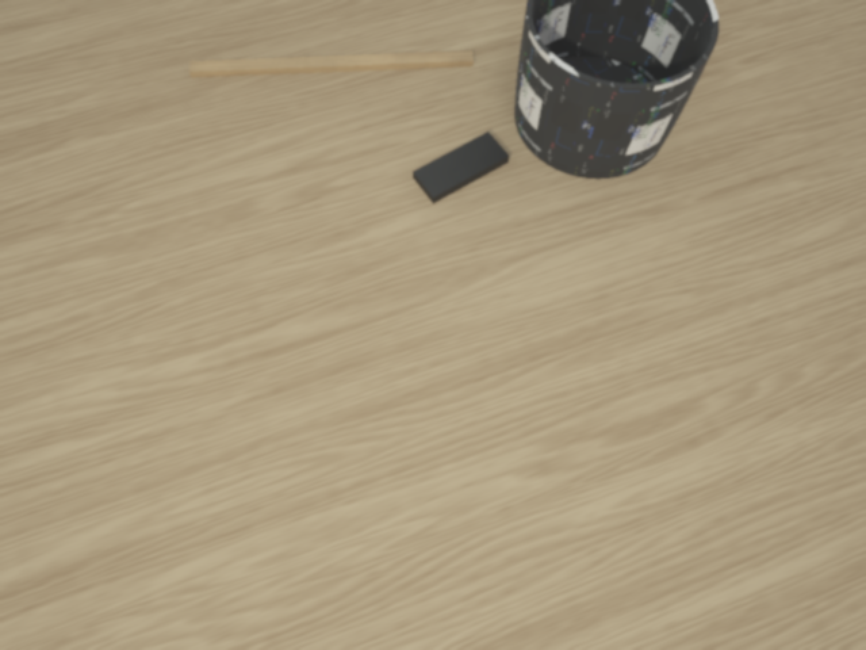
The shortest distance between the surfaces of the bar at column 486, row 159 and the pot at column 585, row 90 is 0.8 in.
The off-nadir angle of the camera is 24°.
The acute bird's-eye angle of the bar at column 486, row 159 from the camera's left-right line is 33°.
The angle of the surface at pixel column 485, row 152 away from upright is 90°.
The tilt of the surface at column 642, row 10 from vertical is 1°.
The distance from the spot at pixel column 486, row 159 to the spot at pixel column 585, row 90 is 3.8 in.
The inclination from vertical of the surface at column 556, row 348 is 90°.
